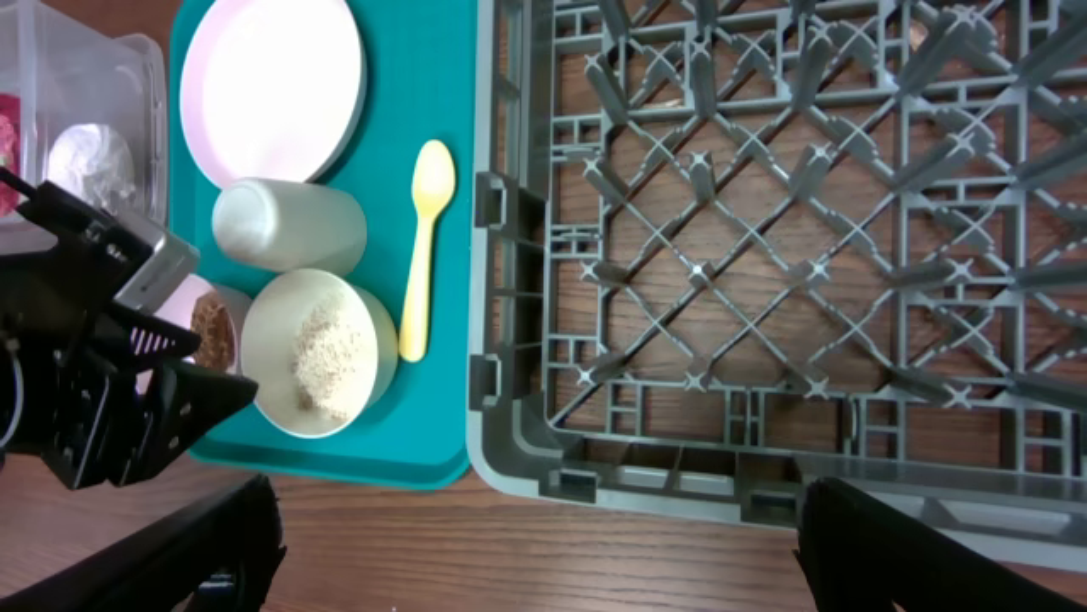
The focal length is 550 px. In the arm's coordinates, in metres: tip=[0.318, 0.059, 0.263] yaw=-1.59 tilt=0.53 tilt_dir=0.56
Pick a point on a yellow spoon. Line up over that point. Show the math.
Yellow spoon: at (435, 175)
Spot straight below the gripper: (671, 363)
Offset right in the picture ~ -0.165 m
Offset up in the picture ~ 0.130 m
Picture right, in the arm's axes = (cos(yaw), sin(yaw)) = (cos(-1.59), sin(-1.59)) = (-0.019, -1.000)
Picture up, in the arm's axes = (-sin(yaw), cos(yaw)) = (1.000, -0.019)
Move = offset right * picture right + offset up * picture up = -0.165 * (-0.019, -1.000) + 0.130 * (1.000, -0.019) = (0.133, 0.163) m
Target = tip + move = (0.318, 0.059) + (0.133, 0.163) = (0.451, 0.222) m
Distance to move = sqrt(0.133**2 + 0.163**2) = 0.210 m
Lined up already (within 0.02 m)? 0.210 >= 0.02, so no
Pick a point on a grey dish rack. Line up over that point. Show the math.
Grey dish rack: at (972, 68)
Spot straight below the gripper: (671, 363)
Offset right in the picture ~ 0.159 m
Offset up in the picture ~ 0.164 m
Picture right, in the arm's axes = (cos(yaw), sin(yaw)) = (cos(-1.59), sin(-1.59)) = (-0.019, -1.000)
Picture up, in the arm's axes = (-sin(yaw), cos(yaw)) = (1.000, -0.019)
Move = offset right * picture right + offset up * picture up = 0.159 * (-0.019, -1.000) + 0.164 * (1.000, -0.019) = (0.161, -0.162) m
Target = tip + move = (0.318, 0.059) + (0.161, -0.162) = (0.479, -0.103) m
Distance to move = sqrt(0.161**2 + (-0.162)**2) = 0.228 m
Lined up already (within 0.02 m)? 0.228 >= 0.02, so no
